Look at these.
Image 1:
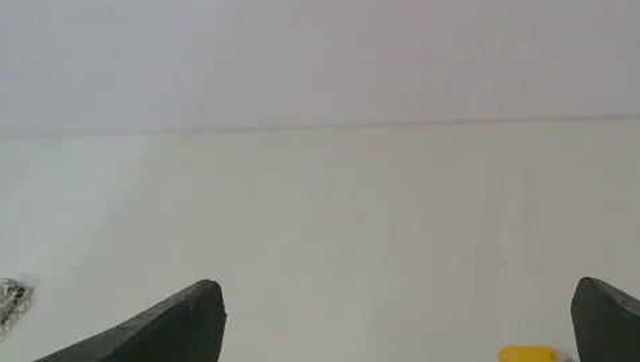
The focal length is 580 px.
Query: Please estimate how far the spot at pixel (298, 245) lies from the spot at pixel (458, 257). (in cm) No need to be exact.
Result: 17
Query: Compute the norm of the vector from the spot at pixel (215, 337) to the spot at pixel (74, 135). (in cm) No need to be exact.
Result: 85
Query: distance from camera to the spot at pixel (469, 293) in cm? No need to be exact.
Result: 52
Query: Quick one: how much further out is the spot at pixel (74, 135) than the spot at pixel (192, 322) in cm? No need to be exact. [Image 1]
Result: 79
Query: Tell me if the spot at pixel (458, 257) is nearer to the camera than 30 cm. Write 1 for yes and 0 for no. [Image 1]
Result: 0
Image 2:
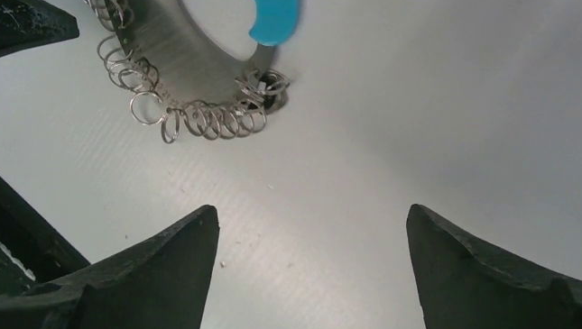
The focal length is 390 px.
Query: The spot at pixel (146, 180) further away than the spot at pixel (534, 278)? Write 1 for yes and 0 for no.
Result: 1
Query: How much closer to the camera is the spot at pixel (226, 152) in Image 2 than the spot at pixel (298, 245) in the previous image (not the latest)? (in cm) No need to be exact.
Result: 37
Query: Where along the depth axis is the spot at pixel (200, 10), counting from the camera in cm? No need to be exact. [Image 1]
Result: 75
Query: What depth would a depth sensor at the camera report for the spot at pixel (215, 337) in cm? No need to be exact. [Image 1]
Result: 14
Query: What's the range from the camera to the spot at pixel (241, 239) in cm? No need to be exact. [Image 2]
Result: 26
